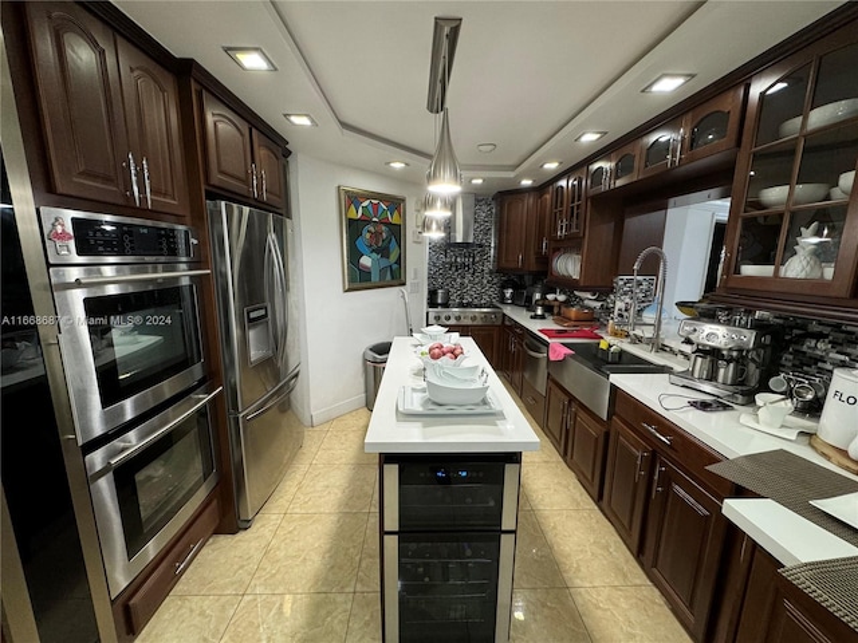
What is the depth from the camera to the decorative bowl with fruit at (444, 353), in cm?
163.4
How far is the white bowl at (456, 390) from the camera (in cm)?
130.9
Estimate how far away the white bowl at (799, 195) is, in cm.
126.8
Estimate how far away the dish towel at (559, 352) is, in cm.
241.4
